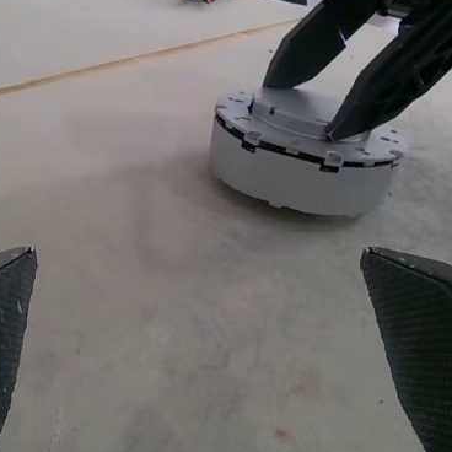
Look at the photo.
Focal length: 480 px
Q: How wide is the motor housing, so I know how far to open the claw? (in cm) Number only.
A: 9
